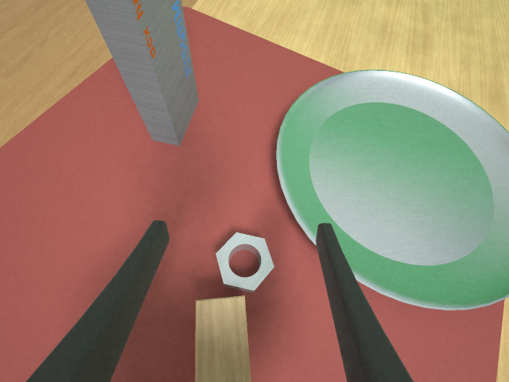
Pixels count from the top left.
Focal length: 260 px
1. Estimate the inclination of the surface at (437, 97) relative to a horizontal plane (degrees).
~24°.
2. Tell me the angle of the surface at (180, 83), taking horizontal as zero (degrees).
~90°.
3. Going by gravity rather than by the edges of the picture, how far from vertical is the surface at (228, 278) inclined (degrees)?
~90°.
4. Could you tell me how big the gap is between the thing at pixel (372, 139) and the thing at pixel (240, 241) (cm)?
~2.6 centimeters.
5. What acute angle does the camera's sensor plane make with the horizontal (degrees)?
~26°.
